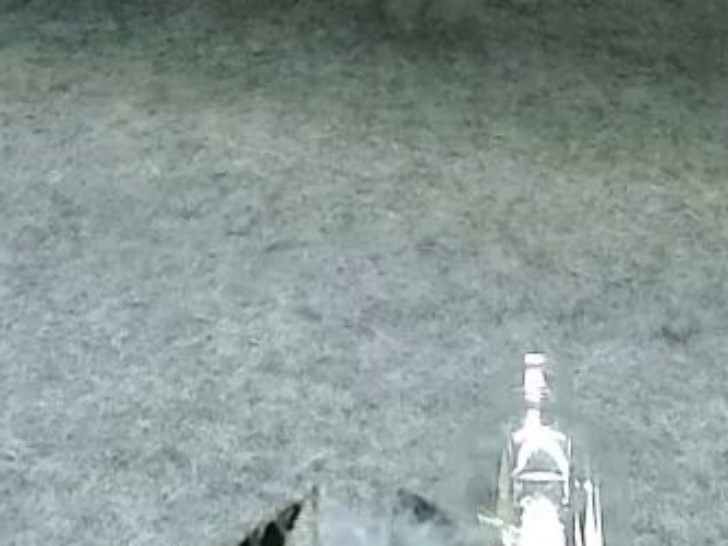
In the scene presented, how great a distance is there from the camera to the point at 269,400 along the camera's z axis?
25.8 centimetres

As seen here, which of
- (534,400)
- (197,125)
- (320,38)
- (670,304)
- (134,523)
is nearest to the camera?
(134,523)

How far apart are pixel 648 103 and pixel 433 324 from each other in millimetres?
136

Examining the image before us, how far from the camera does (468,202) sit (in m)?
0.316

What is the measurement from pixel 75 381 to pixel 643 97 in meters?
0.223

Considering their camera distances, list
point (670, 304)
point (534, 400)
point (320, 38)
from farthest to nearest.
1. point (320, 38)
2. point (670, 304)
3. point (534, 400)

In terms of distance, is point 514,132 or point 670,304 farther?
point 514,132

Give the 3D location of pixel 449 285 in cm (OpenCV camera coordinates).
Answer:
(2.5, 0.4, 29.1)

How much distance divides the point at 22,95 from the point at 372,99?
0.117 meters

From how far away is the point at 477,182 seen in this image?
0.323 meters

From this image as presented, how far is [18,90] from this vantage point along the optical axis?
0.340 meters

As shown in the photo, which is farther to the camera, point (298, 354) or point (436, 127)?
point (436, 127)

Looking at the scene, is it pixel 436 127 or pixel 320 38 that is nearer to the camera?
pixel 436 127

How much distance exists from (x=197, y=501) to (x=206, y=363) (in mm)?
42

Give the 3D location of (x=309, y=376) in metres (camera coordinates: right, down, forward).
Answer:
(-0.015, 0.028, 0.264)

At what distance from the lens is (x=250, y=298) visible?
0.925 feet

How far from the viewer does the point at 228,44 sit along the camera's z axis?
0.366 meters

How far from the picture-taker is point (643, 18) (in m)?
0.395

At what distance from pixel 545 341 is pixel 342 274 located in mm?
62

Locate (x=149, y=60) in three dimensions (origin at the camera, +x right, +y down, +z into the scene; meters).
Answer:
(-0.075, -0.074, 0.356)

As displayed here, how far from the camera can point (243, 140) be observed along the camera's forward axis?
0.329 meters

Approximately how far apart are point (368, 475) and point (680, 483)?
0.080m

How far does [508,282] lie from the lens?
0.292 metres
